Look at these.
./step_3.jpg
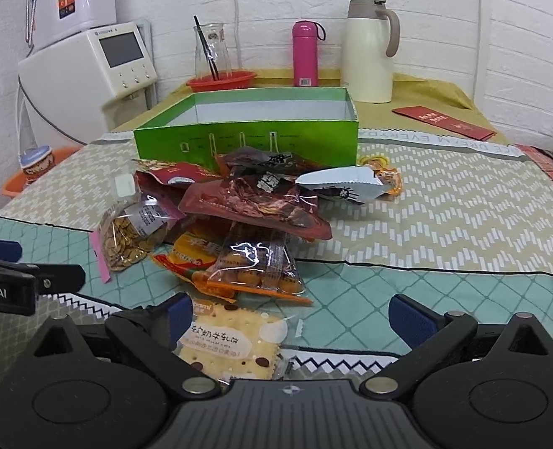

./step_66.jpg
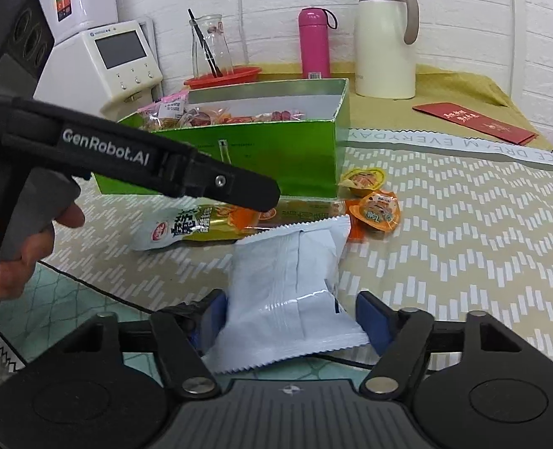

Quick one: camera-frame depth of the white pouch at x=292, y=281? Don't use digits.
five inches

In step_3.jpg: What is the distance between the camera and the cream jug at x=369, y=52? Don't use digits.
twenty-four inches

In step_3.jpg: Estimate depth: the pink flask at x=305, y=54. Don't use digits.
twenty-seven inches

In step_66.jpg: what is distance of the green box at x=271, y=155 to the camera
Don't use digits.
ten inches

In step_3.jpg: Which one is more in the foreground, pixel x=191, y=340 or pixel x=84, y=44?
pixel x=191, y=340

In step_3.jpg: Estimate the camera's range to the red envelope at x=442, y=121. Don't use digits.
twenty-one inches

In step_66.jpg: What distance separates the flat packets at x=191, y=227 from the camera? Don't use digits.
nine inches

